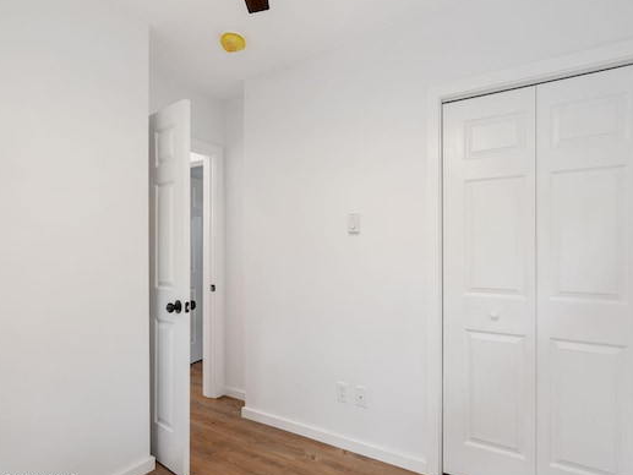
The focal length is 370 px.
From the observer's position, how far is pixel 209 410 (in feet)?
9.53

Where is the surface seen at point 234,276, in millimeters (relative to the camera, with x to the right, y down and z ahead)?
(-670, 321, 3152)

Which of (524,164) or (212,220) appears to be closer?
(524,164)

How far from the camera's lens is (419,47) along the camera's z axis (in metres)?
2.02

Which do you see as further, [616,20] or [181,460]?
[181,460]

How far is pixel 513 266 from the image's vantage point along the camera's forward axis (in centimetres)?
176

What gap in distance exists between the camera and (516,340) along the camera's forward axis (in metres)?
1.75

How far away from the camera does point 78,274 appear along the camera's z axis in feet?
6.13

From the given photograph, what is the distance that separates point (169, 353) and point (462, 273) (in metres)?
1.66

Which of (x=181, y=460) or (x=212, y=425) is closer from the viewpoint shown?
(x=181, y=460)

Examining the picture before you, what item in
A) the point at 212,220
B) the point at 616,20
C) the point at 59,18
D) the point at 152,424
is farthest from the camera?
the point at 212,220

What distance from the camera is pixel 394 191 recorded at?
209 centimetres

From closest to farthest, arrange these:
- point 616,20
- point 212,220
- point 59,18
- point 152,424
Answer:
1. point 616,20
2. point 59,18
3. point 152,424
4. point 212,220

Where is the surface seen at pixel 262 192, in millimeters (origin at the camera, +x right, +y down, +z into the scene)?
(-377, -319, 2714)

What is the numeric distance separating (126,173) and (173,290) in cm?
67

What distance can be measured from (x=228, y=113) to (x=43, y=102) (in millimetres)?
1587

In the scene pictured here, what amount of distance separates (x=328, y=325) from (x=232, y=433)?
0.99m

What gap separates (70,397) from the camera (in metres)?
1.81

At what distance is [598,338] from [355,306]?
4.00 feet

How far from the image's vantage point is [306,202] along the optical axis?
248 cm

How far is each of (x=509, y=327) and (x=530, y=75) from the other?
1.20 metres

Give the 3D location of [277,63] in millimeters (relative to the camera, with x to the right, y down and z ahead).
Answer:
(-256, -1175, 2561)

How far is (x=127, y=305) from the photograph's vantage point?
81.0 inches
